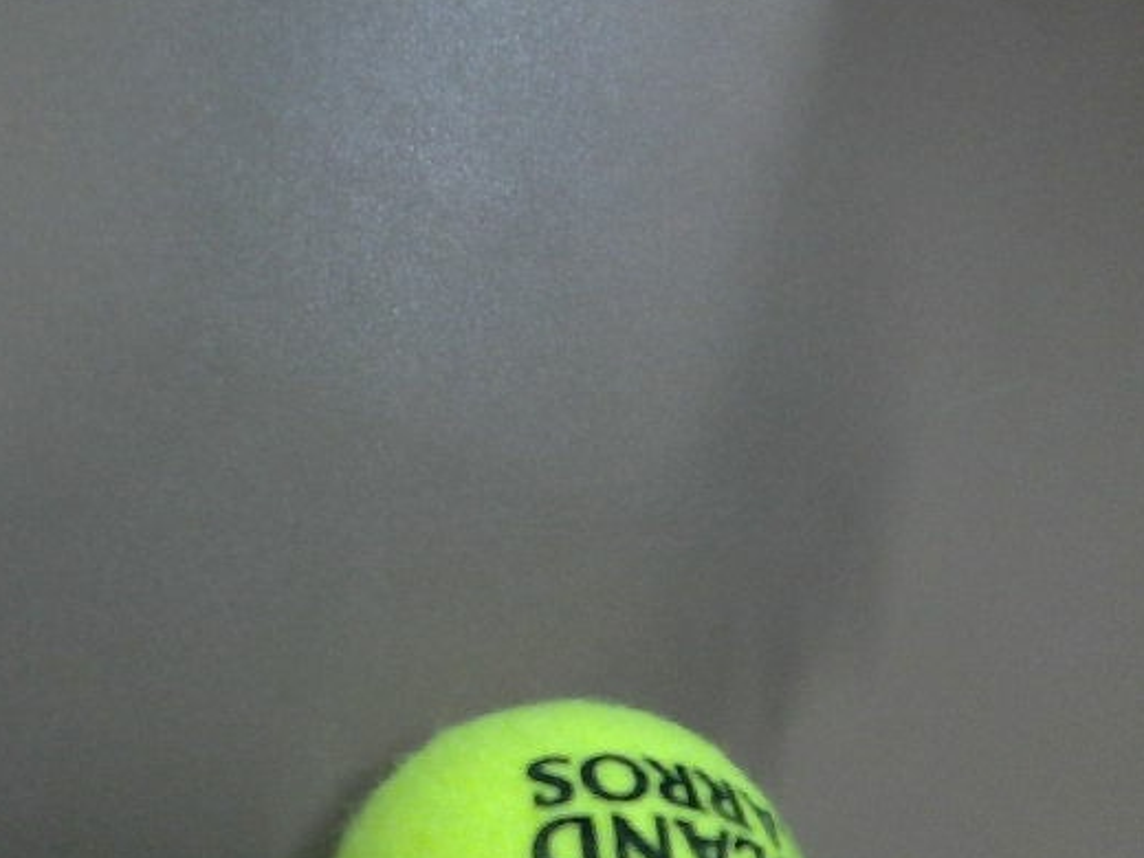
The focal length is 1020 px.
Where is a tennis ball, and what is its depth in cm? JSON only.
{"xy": [562, 808], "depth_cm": 12.8}
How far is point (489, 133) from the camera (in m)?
0.187
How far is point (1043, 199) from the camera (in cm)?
21.5
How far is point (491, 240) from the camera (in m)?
0.185
